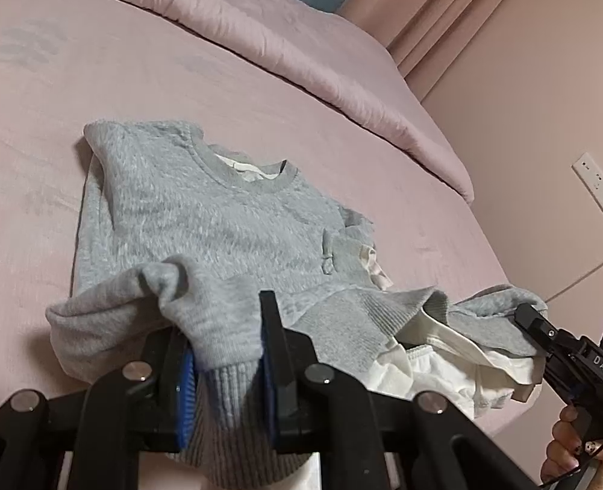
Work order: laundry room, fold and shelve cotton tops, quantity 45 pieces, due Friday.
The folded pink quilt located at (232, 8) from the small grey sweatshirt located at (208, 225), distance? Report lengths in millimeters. 536 mm
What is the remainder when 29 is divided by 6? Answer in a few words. The remainder is 5
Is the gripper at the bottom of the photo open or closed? Partly open, with fabric between its jaws
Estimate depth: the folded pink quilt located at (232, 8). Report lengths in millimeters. 590 mm
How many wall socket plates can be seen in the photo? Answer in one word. One
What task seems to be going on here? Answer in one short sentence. A grey sweatshirt is being handled on a bed, probably to fold it.
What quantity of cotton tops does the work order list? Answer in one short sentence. The work order lists 45 pieces.
